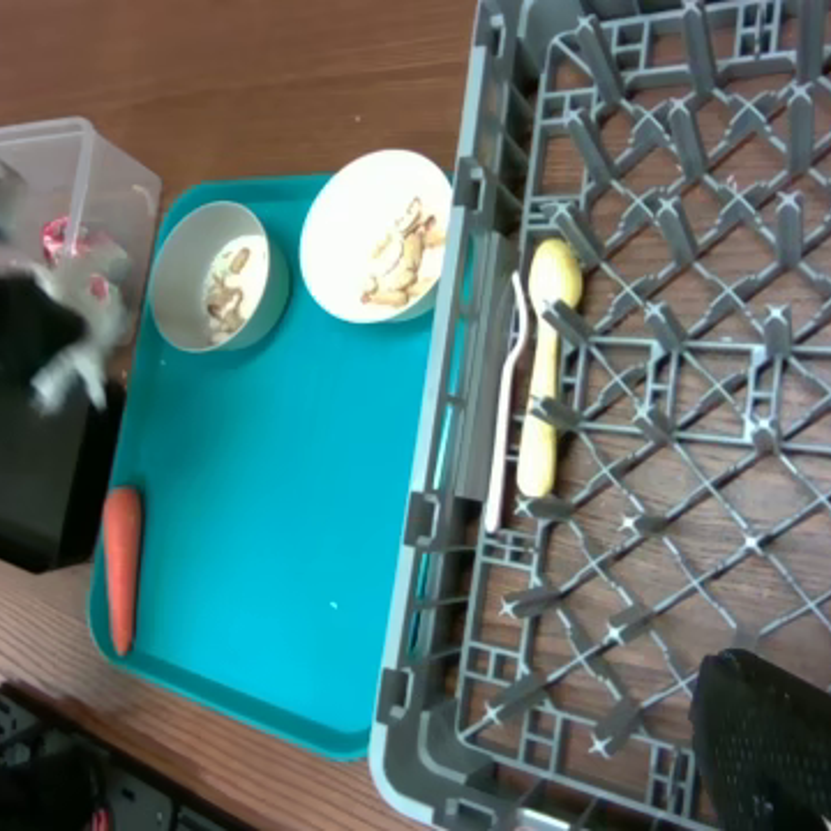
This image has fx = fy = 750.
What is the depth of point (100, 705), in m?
0.64
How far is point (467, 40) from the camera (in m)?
0.55
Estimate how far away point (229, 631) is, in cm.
57.5
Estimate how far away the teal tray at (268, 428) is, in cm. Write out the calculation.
True size ≈ 41.5 cm
Edge pixels: (222, 712), (308, 176)
Size in pixels = √((308 − 222)² + (712 − 176)²) = 543 px
Depth = focal length × true size / size in pixels = 750 × 41.5 / 543 = 57.3 cm
